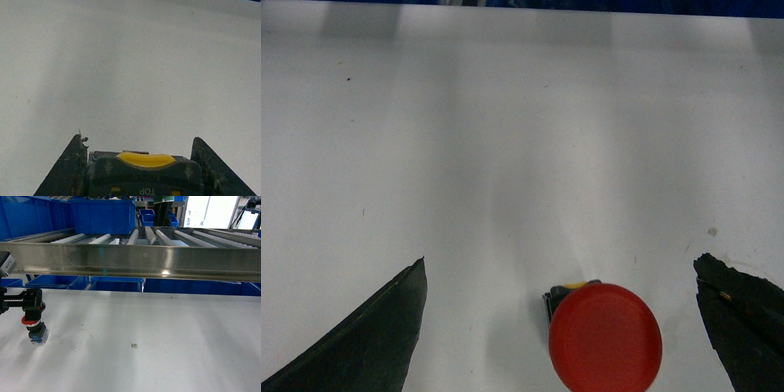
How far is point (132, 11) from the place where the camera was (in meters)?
0.416

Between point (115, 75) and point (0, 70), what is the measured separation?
11.6cm

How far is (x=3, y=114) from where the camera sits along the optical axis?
313mm

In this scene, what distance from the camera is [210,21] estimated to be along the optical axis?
16.89 inches

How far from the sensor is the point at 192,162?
8.9 cm

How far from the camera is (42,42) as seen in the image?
0.368 meters

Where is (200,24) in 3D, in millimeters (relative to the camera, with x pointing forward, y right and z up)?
(423, 84, 90)

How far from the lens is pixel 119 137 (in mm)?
320

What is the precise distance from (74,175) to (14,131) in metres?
0.241

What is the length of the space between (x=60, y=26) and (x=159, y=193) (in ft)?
1.096

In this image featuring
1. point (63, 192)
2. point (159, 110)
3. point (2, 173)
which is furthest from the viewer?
point (159, 110)

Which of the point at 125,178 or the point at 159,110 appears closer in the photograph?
the point at 125,178

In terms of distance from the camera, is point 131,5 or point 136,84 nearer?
point 136,84

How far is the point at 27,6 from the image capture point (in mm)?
396

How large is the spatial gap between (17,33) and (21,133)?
0.124 meters

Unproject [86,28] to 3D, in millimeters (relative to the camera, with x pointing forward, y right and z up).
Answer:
(390, -50, 79)

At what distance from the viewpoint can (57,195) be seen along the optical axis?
0.246 feet

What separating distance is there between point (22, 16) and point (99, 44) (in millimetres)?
97

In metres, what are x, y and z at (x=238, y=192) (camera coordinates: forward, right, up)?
(0.082, 0.024, -0.021)

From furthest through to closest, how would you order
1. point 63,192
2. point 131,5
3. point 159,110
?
point 131,5 > point 159,110 > point 63,192

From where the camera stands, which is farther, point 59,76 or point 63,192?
point 59,76

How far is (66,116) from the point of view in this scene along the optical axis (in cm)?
32.2
